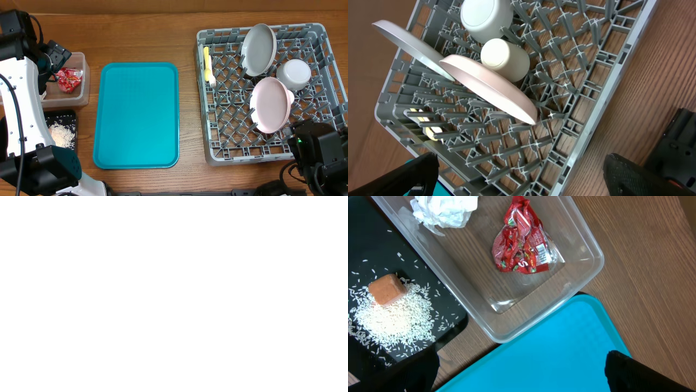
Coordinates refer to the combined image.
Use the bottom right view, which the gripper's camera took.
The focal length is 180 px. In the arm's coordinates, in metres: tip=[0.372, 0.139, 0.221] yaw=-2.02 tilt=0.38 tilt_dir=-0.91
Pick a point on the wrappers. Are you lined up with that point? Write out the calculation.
Wrappers: at (521, 246)
Spot straight below the gripper: (499, 298)
Offset right in the image ≈ 0.035 m
Offset up in the image ≈ 0.089 m
Image right, in the arm's axes = (cos(yaw), sin(yaw)) = (cos(-2.02), sin(-2.02)) = (-0.434, -0.901)
Image up, in the arm's axes = (-sin(yaw), cos(yaw)) = (0.901, -0.434)
Move = offset right × image right + offset up × image up = 0.035 × (-0.434, -0.901) + 0.089 × (0.901, -0.434) = (0.065, -0.070) m
Goal = tip + move = (0.372, 0.139) + (0.065, -0.070) = (0.437, 0.069) m
Distance to move = √(0.065² + (-0.070)²) = 0.096 m
Lined up (within 0.02 m)? 0.096 ≥ 0.02, so no
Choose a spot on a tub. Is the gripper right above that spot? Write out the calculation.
Tub: at (594, 248)
Spot straight below the gripper: (499, 298)
Offset right in the image ≈ 0.119 m
Offset up in the image ≈ 0.080 m
Image right, in the arm's axes = (cos(yaw), sin(yaw)) = (cos(-2.02), sin(-2.02)) = (-0.434, -0.901)
Image up, in the arm's axes = (-sin(yaw), cos(yaw)) = (0.901, -0.434)
Move = offset right × image right + offset up × image up = 0.119 × (-0.434, -0.901) + 0.080 × (0.901, -0.434) = (0.020, -0.142) m
Goal = tip + move = (0.372, 0.139) + (0.020, -0.142) = (0.392, -0.003) m
Distance to move = √(0.020² + (-0.142)²) = 0.143 m
Lined up (within 0.02 m)? 0.143 ≥ 0.02, so no
